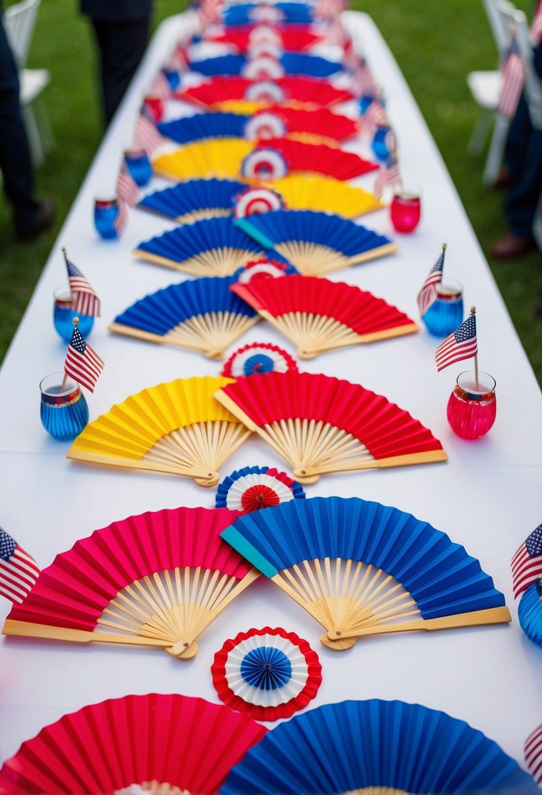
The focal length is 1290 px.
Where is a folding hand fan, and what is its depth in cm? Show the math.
Pixel: (327, 423)
Endpoints: (216, 394), (445, 455)
Span in the image = √((445 − 216)² + (455 − 394)²) = 237 px
True span ≈ 37.3 cm
Distance = focal length × true span / span in the image = 1290 × 37.3 / 237 = 203.0 cm
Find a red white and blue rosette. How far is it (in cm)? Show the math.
Pixel: (266, 673)
Endpoints: (210, 672), (321, 674)
Span in the image = √((321 − 210)² + (674 − 672)²) = 111 px
True span ≈ 14.1 cm
Distance = focal length × true span / span in the image = 1290 × 14.1 / 111 = 163.9 cm
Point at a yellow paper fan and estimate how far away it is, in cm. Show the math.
Pixel: (166, 431)
Endpoints: (72, 444), (240, 423)
Span in the image = √((240 − 72)² + (444 − 423)²) = 169 px
True span ≈ 26.6 cm
Distance = focal length × true span / span in the image = 1290 × 26.6 / 169 = 203.0 cm
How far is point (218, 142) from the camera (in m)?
2.955
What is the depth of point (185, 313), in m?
2.324
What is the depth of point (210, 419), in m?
2.051
